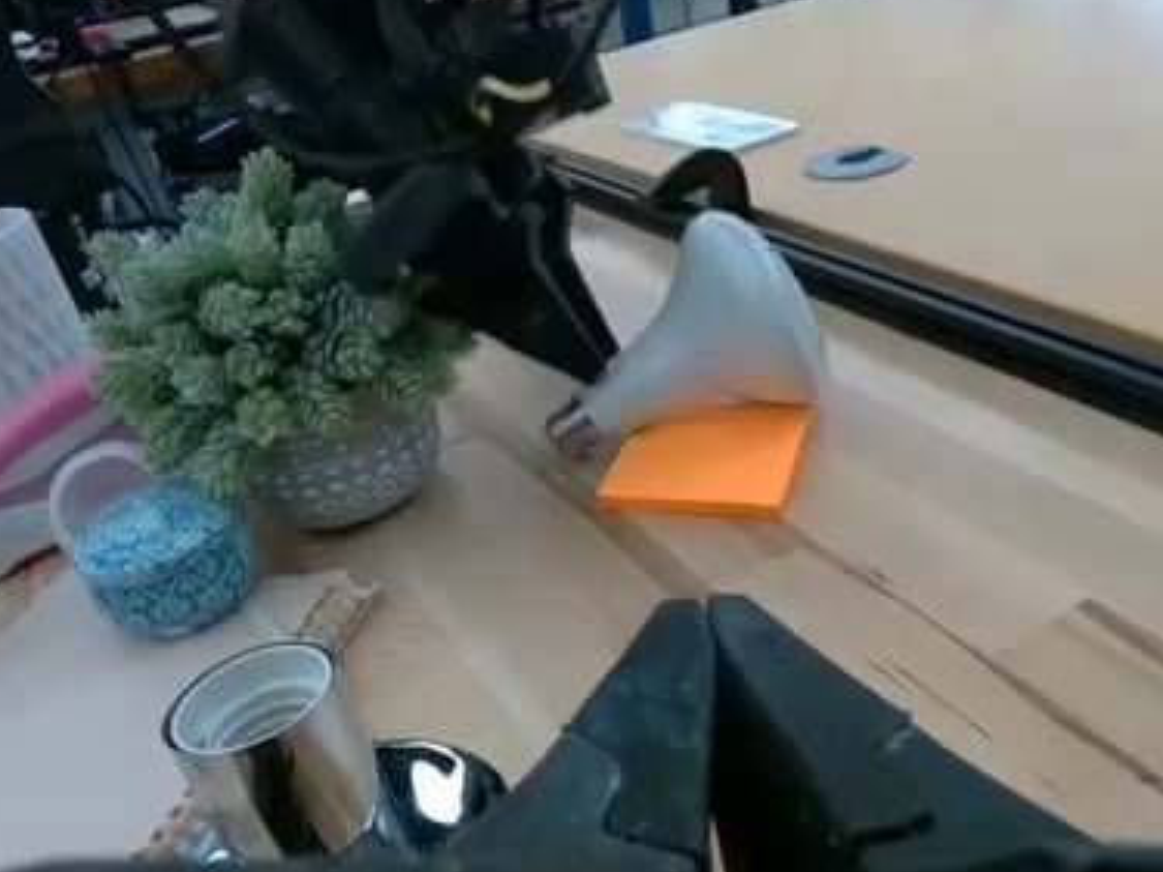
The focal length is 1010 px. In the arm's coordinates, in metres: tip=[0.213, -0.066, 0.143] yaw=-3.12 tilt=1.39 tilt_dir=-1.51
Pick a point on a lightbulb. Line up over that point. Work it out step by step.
Lightbulb: pixel (733, 308)
Where the gripper would land: below the image
Gap right in the image ≈ 0.017 m
Gap up in the image ≈ 0.301 m
Image right, in the arm's axes = (cos(yaw), sin(yaw)) = (cos(-3.12), sin(-3.12)) = (-1.000, -0.022)
Image up, in the arm's axes = (-sin(yaw), cos(yaw)) = (0.022, -1.000)
Move = gap right · image right + gap up · image up = 0.017 · (-1.000, -0.022) + 0.301 · (0.022, -1.000) = (-0.010, -0.301) m
New position = tip + move = (0.213, -0.066) + (-0.010, -0.301) = (0.203, -0.367) m
Distance to move = √((-0.010)² + (-0.301)²) = 0.301 m
Lined up before the move (within 0.02 m)? 0.301 ≥ 0.02, so no
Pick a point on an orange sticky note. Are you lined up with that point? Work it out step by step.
Orange sticky note: pixel (696, 460)
Where the gripper would land: below the image
Gap right in the image ≈ -0.007 m
Gap up in the image ≈ 0.280 m
Image right, in the arm's axes = (cos(yaw), sin(yaw)) = (cos(-3.12), sin(-3.12)) = (-1.000, -0.022)
Image up, in the arm's axes = (-sin(yaw), cos(yaw)) = (0.022, -1.000)
Move = gap right · image right + gap up · image up = -0.007 · (-1.000, -0.022) + 0.280 · (0.022, -1.000) = (0.013, -0.280) m
New position = tip + move = (0.213, -0.066) + (0.013, -0.280) = (0.226, -0.346) m
Distance to move = √(0.013² + (-0.280)²) = 0.280 m
Lined up (within 0.02 m)? 0.280 ≥ 0.02, so no
